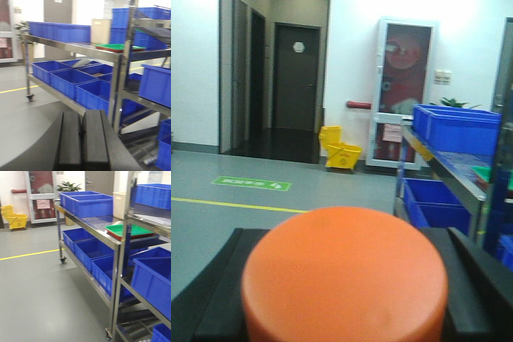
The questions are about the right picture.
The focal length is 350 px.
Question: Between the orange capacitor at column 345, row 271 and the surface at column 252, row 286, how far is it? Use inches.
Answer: 0.8 inches

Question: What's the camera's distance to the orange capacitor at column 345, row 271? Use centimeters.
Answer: 7.9 centimeters

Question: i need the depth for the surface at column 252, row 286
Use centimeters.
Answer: 7.7 centimeters

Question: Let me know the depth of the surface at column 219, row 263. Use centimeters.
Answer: 9.5 centimeters

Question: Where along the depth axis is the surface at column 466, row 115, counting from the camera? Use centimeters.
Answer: 210.0 centimeters

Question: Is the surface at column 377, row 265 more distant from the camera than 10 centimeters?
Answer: no

